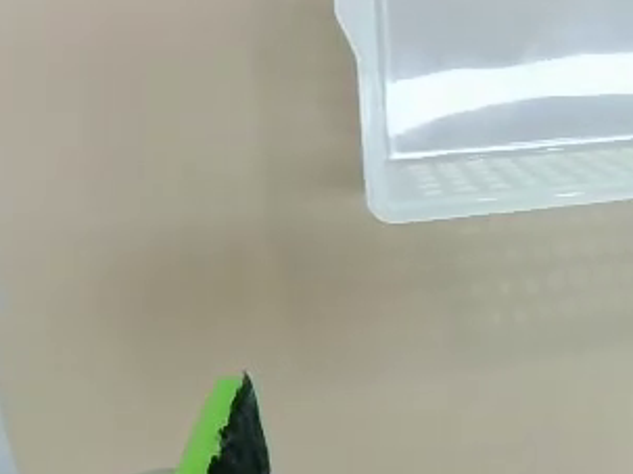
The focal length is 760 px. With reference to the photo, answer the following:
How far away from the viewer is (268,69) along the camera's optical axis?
318 mm

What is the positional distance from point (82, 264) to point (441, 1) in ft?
0.650

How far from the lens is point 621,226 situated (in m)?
0.327

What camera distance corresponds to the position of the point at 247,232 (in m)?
0.331

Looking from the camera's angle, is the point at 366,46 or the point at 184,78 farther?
the point at 184,78

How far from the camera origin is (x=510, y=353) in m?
0.339

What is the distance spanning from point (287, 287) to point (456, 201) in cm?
10.7

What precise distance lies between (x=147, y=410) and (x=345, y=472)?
3.85 inches

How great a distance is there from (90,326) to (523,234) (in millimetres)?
202

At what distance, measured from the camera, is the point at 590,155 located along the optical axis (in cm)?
30.9

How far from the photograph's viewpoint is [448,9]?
31.1 centimetres

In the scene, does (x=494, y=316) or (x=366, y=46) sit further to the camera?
(x=494, y=316)

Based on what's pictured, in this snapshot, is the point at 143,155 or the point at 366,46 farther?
the point at 143,155

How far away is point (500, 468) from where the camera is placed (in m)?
0.350

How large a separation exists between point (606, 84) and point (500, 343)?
0.128 m

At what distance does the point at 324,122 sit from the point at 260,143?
0.096 ft

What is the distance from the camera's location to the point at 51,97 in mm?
322

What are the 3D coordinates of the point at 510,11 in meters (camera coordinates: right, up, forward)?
(0.083, 0.098, 0.310)

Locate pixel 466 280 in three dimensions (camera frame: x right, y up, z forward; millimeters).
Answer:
(66, -20, 333)

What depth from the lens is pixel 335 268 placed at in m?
0.334

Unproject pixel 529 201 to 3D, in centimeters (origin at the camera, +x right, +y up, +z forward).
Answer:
(7.3, 1.2, 25.3)
